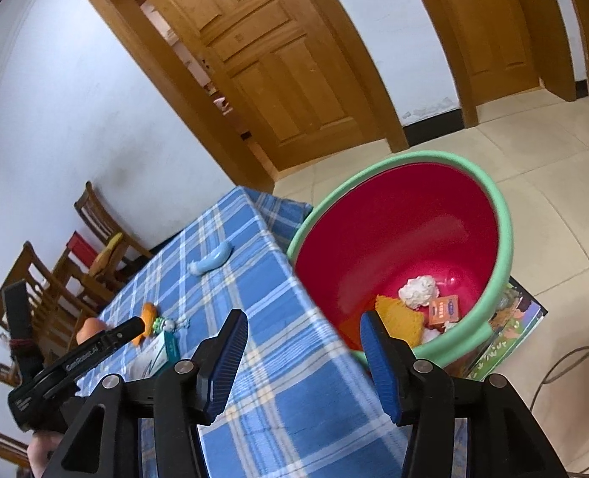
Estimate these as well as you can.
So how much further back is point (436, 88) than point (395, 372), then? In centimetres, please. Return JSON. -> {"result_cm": 92.5}
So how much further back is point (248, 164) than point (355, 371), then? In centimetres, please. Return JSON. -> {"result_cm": 138.9}
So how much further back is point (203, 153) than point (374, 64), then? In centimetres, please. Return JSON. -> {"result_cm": 40.8}
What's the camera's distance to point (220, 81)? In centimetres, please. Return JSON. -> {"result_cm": 139.4}
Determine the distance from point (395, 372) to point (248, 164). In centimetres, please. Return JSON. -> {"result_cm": 158.6}
